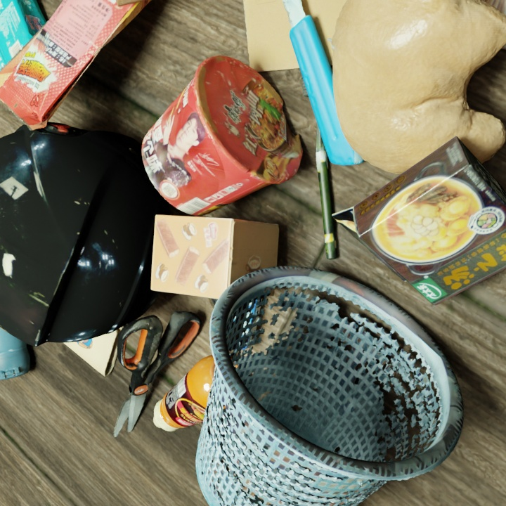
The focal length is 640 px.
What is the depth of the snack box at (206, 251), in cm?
65.4
